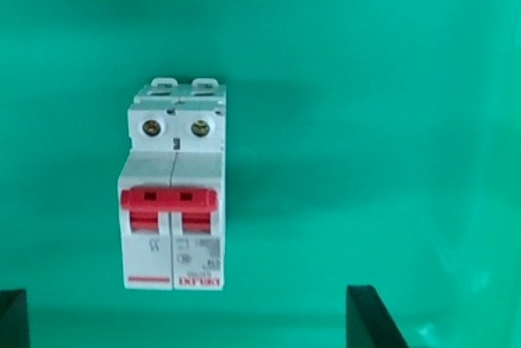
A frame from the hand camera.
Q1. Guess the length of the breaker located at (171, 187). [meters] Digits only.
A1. 0.086

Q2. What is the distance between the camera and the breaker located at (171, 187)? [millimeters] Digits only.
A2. 182

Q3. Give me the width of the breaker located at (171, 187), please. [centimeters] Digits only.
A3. 3.6

